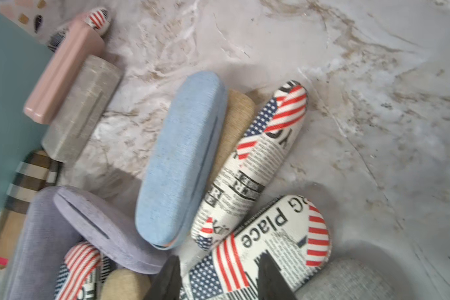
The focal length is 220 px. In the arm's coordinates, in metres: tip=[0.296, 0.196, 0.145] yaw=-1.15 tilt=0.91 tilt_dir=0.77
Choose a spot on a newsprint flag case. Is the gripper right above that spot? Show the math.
Newsprint flag case: at (269, 234)
Where the gripper would land: (275, 249)
Error right in the image ~ 0.003 m
Error up in the image ~ 0.012 m
Image right, in the arm's axes = (cos(yaw), sin(yaw)) = (cos(-1.15), sin(-1.15)) = (0.408, -0.913)
Image up, in the arm's axes = (-sin(yaw), cos(yaw)) = (0.913, 0.408)
Move = error right * image right + error up * image up = 0.003 * (0.408, -0.913) + 0.012 * (0.913, 0.408) = (0.012, 0.002) m
New position = tip + move = (0.296, 0.196) + (0.012, 0.002) = (0.308, 0.198) m
Length of the move = sqrt(0.012**2 + 0.002**2) = 0.012 m
Lined up (within 0.02 m)? 0.012 < 0.02, so yes
